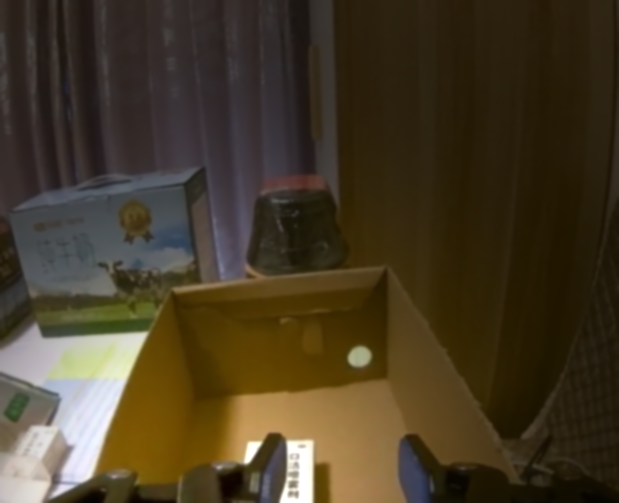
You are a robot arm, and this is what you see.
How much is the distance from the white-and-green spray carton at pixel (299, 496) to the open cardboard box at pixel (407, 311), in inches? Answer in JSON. {"answer_in": 6.7}
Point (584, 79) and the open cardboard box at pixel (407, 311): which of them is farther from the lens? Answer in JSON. {"answer": "point (584, 79)"}
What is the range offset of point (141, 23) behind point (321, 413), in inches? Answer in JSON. {"answer_in": 38.0}
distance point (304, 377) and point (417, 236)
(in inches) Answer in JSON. {"answer_in": 15.4}
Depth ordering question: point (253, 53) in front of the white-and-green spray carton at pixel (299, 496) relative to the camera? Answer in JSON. {"answer": false}
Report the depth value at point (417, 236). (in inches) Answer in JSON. {"answer_in": 30.9}
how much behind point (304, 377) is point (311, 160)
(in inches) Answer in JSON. {"answer_in": 41.4}
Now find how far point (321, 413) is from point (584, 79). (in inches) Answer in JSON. {"answer_in": 27.9}
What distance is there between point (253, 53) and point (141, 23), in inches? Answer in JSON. {"answer_in": 16.4}
